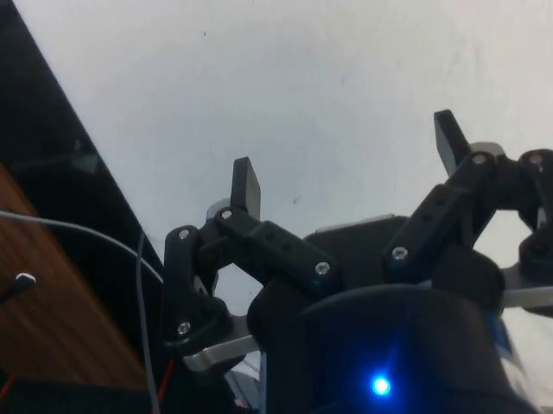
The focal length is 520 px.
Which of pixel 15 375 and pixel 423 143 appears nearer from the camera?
pixel 423 143

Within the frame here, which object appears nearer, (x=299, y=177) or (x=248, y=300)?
(x=299, y=177)

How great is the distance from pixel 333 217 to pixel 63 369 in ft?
2.628

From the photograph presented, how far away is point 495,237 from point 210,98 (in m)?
0.351

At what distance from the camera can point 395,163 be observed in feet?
1.807

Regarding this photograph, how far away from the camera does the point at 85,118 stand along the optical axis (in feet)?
1.923

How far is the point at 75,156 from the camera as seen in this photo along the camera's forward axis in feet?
2.234

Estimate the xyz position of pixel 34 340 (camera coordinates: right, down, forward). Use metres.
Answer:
(-0.488, 0.248, 1.062)

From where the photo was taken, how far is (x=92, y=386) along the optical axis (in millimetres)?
1172

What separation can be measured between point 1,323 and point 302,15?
0.894m

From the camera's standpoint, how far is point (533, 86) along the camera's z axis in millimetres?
462

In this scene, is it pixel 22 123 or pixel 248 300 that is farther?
pixel 248 300

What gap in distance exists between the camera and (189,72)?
1.702 ft

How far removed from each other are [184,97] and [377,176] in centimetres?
22.0

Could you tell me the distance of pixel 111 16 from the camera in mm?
491

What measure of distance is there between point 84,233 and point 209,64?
42.6 cm

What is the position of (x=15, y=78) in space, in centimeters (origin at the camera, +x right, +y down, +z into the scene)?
(-29.5, -15.6, 59.4)

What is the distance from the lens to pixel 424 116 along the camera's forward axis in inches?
19.82

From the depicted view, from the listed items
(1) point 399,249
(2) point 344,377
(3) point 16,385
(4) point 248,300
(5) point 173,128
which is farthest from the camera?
(3) point 16,385

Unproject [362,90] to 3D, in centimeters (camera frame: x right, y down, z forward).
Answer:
(7.9, -11.8, 49.6)

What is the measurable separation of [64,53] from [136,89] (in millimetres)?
76

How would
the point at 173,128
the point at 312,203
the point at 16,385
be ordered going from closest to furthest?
1. the point at 173,128
2. the point at 312,203
3. the point at 16,385

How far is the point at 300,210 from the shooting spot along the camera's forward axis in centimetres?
62.9
